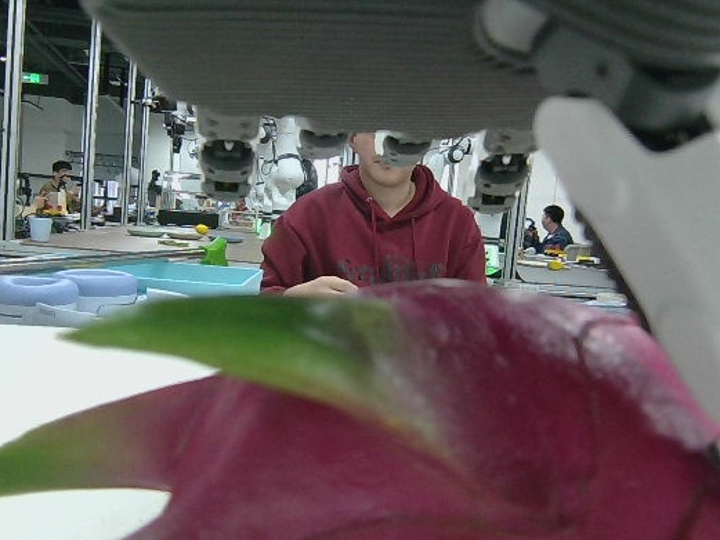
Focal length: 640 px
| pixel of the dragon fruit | (451, 478) |
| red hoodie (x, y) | (376, 235) |
